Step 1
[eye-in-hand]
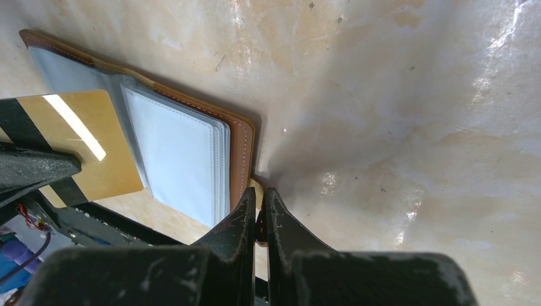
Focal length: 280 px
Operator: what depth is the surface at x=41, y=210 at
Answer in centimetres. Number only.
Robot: 40.5
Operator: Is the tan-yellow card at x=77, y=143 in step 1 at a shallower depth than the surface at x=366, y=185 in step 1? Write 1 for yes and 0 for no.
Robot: 0
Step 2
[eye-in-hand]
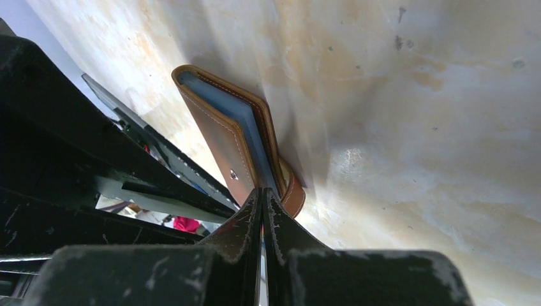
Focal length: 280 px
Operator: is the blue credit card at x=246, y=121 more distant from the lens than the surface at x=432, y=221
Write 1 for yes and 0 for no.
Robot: 1
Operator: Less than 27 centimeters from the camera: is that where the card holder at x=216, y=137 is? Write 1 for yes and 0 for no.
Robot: 1
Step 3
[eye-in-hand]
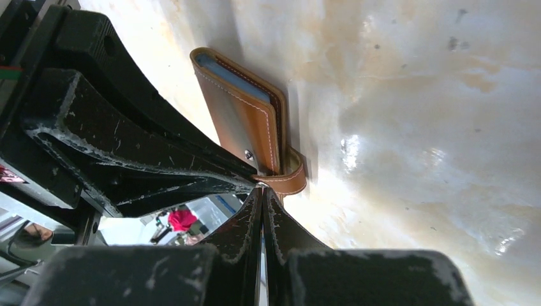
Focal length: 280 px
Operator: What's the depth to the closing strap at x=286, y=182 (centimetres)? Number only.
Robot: 16.6
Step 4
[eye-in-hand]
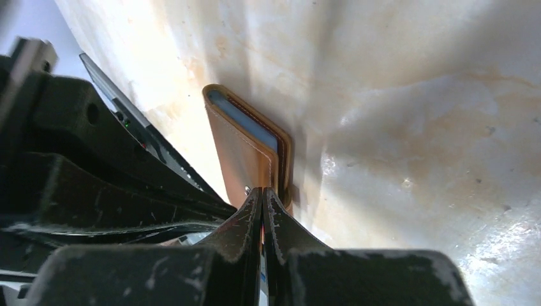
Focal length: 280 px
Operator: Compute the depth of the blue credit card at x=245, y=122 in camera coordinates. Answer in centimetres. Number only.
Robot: 16.5
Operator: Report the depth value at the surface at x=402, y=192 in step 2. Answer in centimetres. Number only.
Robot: 10.7
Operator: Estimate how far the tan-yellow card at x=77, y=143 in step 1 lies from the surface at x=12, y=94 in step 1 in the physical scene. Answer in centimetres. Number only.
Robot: 14.8
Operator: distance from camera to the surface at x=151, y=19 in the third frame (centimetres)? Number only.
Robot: 21.8
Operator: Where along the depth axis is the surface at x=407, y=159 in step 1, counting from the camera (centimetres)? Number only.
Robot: 11.0
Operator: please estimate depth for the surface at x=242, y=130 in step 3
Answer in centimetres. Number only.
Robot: 16.7
